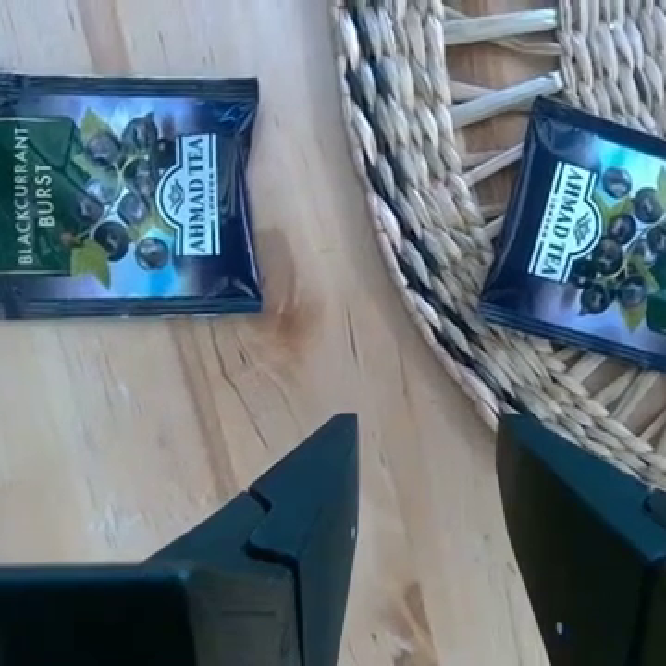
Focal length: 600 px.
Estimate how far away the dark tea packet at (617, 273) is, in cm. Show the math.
Actual span ~ 6.3 cm
Edge pixels: (596, 350), (656, 139)
Span in the image = sqrt((656 - 596)**2 + (350 - 139)**2) = 219 px
Distance from the camera = focal length * actual span / span in the image = 600 * 6.3 / 219 = 17.3 cm
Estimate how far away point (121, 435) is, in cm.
16.5
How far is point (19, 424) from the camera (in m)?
0.162
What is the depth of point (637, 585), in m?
0.062
